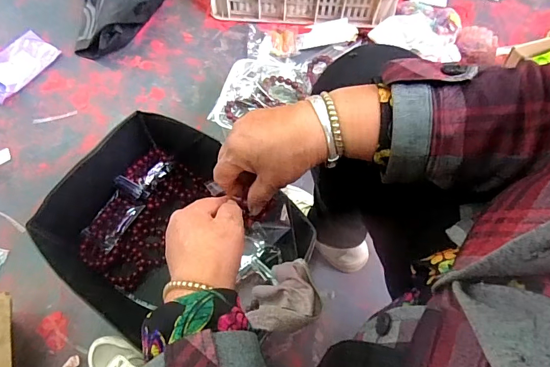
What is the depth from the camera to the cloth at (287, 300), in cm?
60.9
